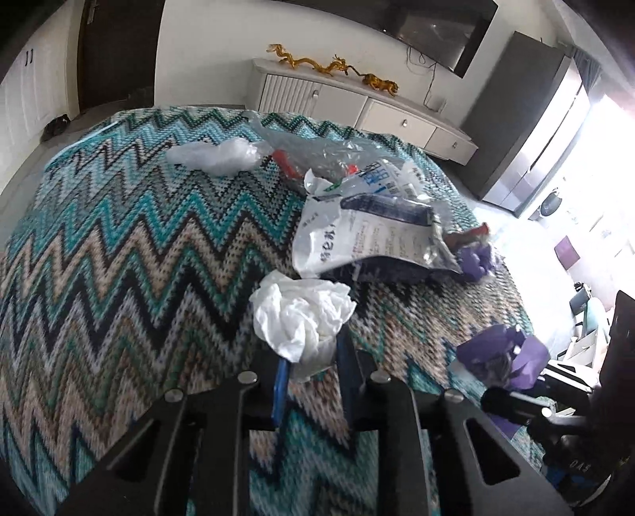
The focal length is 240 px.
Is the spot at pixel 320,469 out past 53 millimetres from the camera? Yes.
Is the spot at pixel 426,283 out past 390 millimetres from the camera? No.
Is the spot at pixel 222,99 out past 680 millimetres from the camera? Yes.
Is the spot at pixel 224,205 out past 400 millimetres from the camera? No.
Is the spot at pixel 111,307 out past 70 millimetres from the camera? Yes.
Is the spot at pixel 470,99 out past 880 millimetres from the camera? Yes.
